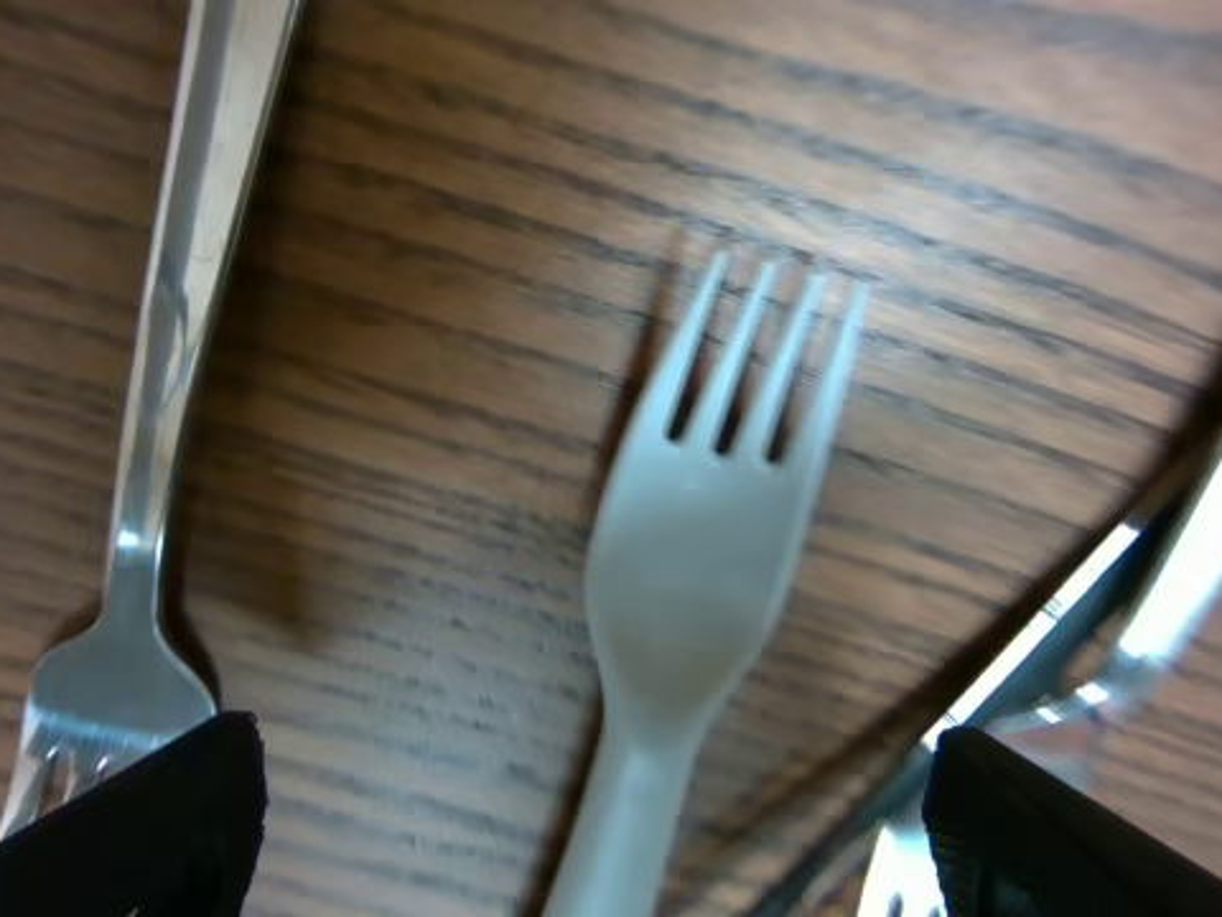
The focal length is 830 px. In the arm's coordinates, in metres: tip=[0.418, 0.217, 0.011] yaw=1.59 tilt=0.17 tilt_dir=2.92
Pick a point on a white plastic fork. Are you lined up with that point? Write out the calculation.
White plastic fork: pixel (709, 510)
Going straight down, the gripper lands at: (590, 678)
Gap right in the picture ≈ 0.014 m
Gap up in the picture ≈ 0.024 m
Picture right, in the arm's axes = (cos(yaw), sin(yaw)) = (cos(1.59), sin(1.59)) = (-0.019, 1.000)
Picture up, in the arm's axes = (-sin(yaw), cos(yaw)) = (-1.000, -0.019)
Move = gap right * picture right + gap up * picture up = 0.014 * (-0.019, 1.000) + 0.024 * (-1.000, -0.019) = (-0.024, 0.014) m
Goal = tip + move = (0.418, 0.217) + (-0.024, 0.014) = (0.394, 0.231) m
Length of the move = sqrt((-0.024)^2 + 0.014^2) = 0.028 m
Lined up (within 0.02 m)? 0.028 >= 0.02, so no
